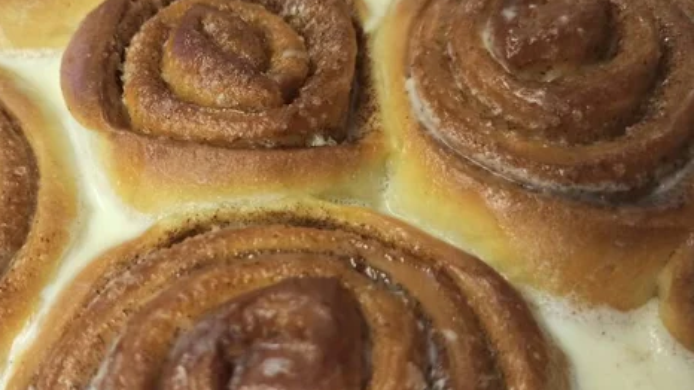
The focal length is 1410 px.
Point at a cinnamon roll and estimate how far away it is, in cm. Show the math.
Location: (228, 82)
Edges: (61, 70), (374, 91)
Apparent size = √((374 - 61)² + (91 - 70)²) = 314 px
True size ≈ 8.0 cm
Depth = focal length · true size / apparent size = 1410 · 8.0 / 314 = 35.9 cm
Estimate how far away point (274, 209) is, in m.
0.345
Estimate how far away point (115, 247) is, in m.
0.344
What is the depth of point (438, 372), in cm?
31.1
